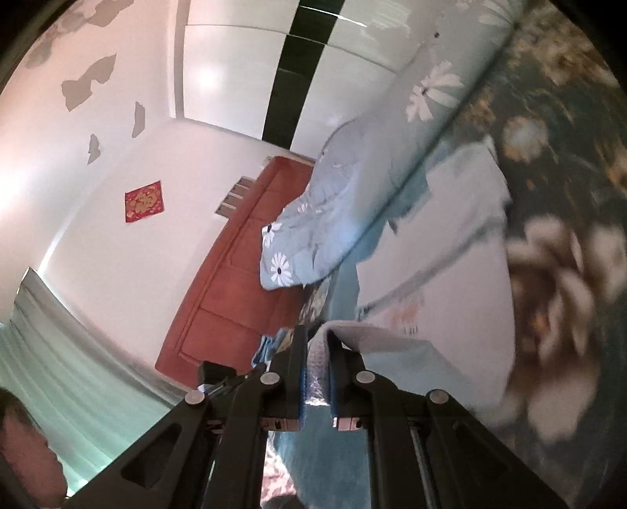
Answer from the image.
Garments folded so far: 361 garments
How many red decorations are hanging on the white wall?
Just one
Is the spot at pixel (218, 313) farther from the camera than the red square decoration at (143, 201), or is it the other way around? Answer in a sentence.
Comparing how far the spot at pixel (218, 313) and the red square decoration at (143, 201) are from the camera, the farther is the red square decoration at (143, 201).
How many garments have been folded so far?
So far, 361 garments have been folded.
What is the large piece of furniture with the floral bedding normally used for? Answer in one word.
Sleeping
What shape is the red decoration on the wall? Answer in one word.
Square
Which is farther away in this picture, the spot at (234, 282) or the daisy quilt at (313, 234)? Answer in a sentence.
Comparing the spot at (234, 282) with the daisy quilt at (313, 234), the object at greater depth is the spot at (234, 282).
